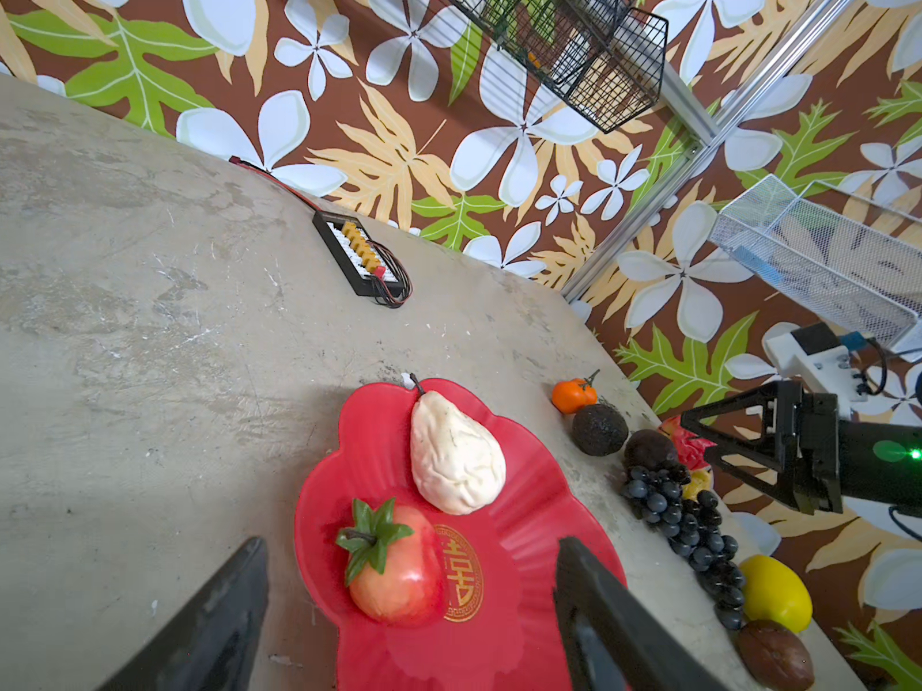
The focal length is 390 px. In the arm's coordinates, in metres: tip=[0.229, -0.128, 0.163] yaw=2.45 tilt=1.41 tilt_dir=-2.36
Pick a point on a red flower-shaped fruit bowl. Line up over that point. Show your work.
Red flower-shaped fruit bowl: pixel (493, 644)
Going straight down, the gripper lands: below the image
Offset right in the image: about 0.154 m
Offset up in the image: about 0.047 m
Image right, in the arm's axes = (cos(yaw), sin(yaw)) = (cos(2.45), sin(2.45)) = (-0.770, 0.638)
Image up, in the arm's axes = (-sin(yaw), cos(yaw)) = (-0.638, -0.770)
Move = offset right * image right + offset up * image up = 0.154 * (-0.770, 0.638) + 0.047 * (-0.638, -0.770) = (-0.149, 0.062) m
New position = tip + move = (0.229, -0.128) + (-0.149, 0.062) = (0.080, -0.066) m
Length of the move = sqrt((-0.149)^2 + 0.062^2) = 0.161 m
Already lined up (within 0.02 m)? 0.161 >= 0.02, so no
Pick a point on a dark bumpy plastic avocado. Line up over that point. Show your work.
Dark bumpy plastic avocado: pixel (601, 430)
Going straight down, the gripper lands: below the image
Offset right in the image: about 0.323 m
Offset up in the image: about 0.254 m
Image right, in the arm's axes = (cos(yaw), sin(yaw)) = (cos(2.45), sin(2.45)) = (-0.770, 0.638)
Image up, in the arm's axes = (-sin(yaw), cos(yaw)) = (-0.638, -0.770)
Move = offset right * image right + offset up * image up = 0.323 * (-0.770, 0.638) + 0.254 * (-0.638, -0.770) = (-0.411, 0.010) m
New position = tip + move = (0.229, -0.128) + (-0.411, 0.010) = (-0.182, -0.118) m
Length of the move = sqrt((-0.411)^2 + 0.010^2) = 0.411 m
Already lined up (within 0.02 m)? 0.411 >= 0.02, so no
